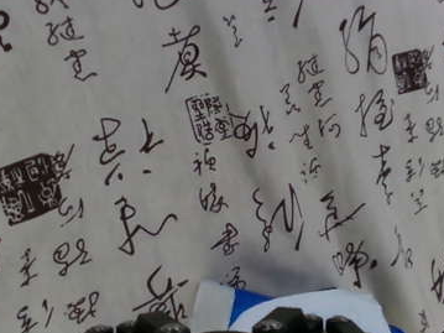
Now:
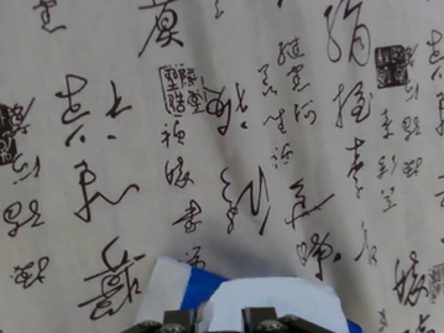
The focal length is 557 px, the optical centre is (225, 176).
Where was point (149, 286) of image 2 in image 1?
[194, 310]
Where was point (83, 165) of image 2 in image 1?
[123, 201]
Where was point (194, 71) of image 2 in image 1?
[219, 99]
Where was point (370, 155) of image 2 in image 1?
[397, 160]
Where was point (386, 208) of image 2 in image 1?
[417, 210]
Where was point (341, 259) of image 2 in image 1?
[378, 265]
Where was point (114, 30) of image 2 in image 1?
[140, 70]
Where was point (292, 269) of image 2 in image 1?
[330, 280]
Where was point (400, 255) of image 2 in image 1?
[435, 255]
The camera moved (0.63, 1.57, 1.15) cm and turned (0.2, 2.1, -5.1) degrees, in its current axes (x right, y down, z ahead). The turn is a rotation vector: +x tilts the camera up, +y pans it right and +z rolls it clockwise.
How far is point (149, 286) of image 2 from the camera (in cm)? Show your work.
Same point in image 1: (194, 310)
Lens distortion: small
With the camera's turn undone = (194, 310) rotated by (-0.2, -2.1, 5.1) degrees = (162, 308)
Parallax in y = 308 - 286 = 22 px
Pixels from centre = 308 - 176 = 132 px
Depth = (focal length * move down - pixels from centre * move ahead) / parallax = (557 * 1.57 - 132 * 1.15) / 22 = (874.49 - 151.8) / 22 = 722.69 / 22 = 32.8 cm
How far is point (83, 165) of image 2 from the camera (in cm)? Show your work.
Same point in image 1: (123, 201)
Lens distortion: small
With the camera's turn undone = (123, 201) rotated by (-0.2, -2.1, 5.1) degrees = (100, 193)
Parallax in y = 193 - 165 = 28 px
Pixels from centre = 193 - 176 = 17 px
Depth = (focal length * move down - pixels from centre * move ahead) / parallax = (557 * 1.57 - 17 * 1.15) / 28 = (874.49 - 19.55) / 28 = 854.94 / 28 = 30.5 cm
